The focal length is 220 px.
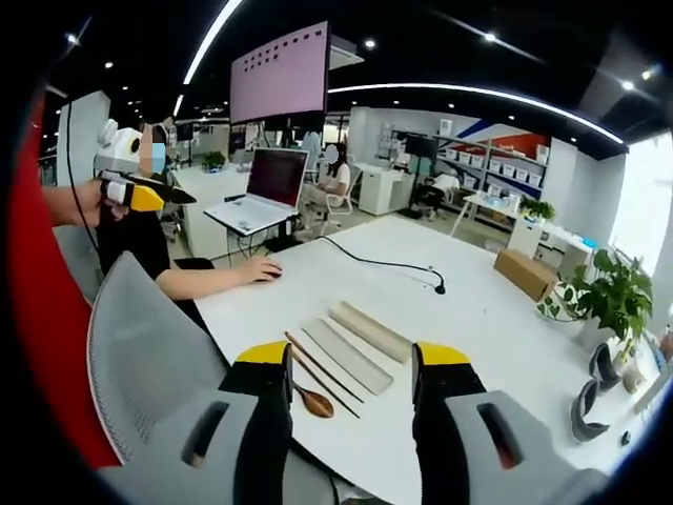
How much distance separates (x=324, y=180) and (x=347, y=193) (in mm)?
320

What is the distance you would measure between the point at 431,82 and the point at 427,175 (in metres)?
2.042

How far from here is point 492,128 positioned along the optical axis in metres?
4.315

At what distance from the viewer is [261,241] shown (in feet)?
8.199

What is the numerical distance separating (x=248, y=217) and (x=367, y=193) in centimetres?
334.4

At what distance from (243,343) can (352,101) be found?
728.5cm

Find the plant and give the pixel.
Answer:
(610, 300)

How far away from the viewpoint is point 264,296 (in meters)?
0.570

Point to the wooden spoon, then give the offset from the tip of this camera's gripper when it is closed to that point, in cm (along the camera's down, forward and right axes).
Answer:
(313, 399), offset (21.6, 19.3, -7.1)

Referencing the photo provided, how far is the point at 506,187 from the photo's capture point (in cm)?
419.2

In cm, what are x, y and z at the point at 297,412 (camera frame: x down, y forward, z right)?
(28.7, 29.4, -8.7)

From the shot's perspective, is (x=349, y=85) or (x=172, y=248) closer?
(x=172, y=248)

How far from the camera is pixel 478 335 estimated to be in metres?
0.493

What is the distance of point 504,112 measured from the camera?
12.719ft

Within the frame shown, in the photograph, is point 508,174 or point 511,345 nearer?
point 511,345

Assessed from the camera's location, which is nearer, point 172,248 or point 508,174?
point 172,248

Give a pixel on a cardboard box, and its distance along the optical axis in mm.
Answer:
[524, 273], 703 mm

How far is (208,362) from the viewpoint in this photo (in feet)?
1.102

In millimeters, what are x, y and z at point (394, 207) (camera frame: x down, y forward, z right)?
(-768, 4438, 963)

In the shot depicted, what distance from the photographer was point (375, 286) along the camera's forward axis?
672mm
